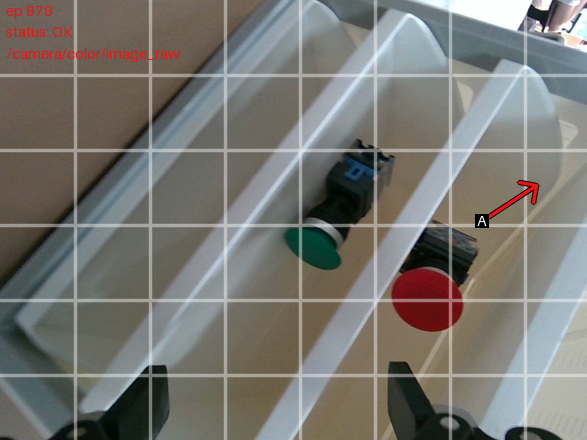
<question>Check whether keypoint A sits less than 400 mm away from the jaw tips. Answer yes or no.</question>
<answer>yes</answer>
